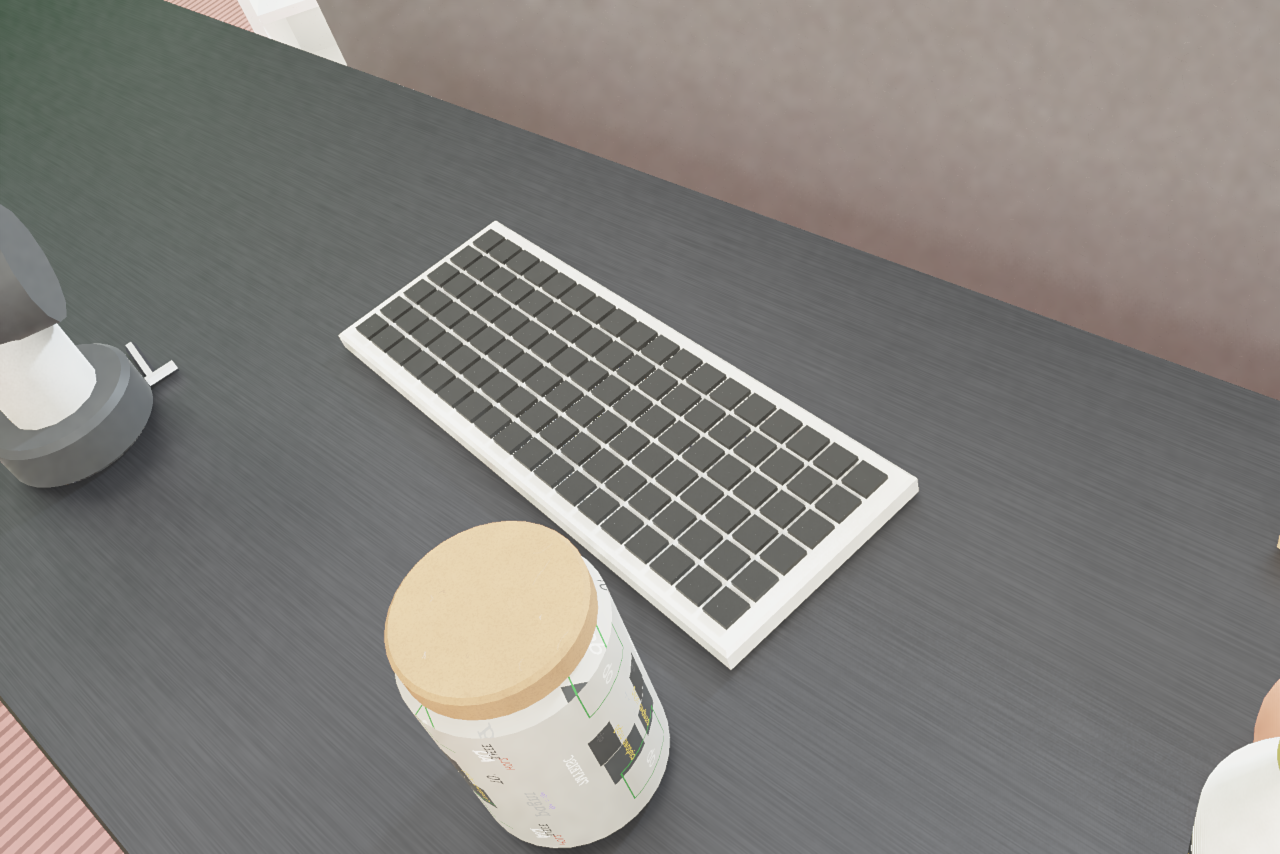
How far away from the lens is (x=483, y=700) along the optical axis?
1.416 feet

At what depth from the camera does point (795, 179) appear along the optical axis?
1179 millimetres

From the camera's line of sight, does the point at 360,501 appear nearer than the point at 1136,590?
No

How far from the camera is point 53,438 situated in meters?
0.735

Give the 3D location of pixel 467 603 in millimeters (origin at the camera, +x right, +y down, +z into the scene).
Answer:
(-65, 67, 460)

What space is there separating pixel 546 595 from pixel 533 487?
193 millimetres

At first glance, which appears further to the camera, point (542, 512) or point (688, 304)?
point (688, 304)

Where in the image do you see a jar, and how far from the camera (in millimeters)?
(529, 682), 432 millimeters

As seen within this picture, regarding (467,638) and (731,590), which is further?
(731,590)

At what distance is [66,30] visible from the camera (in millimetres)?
1220

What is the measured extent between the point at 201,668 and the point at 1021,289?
752 mm

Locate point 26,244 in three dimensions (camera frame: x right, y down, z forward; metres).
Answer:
(-0.359, -0.107, 0.713)

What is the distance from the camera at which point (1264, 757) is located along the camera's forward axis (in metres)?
0.323

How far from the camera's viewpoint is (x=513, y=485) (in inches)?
25.94

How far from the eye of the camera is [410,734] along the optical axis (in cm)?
57.7

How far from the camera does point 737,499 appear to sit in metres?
0.605

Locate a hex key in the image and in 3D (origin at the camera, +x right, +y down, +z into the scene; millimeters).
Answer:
[148,368], at (-324, -39, 805)

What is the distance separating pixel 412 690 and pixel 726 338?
326mm

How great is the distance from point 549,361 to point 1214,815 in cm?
44.8
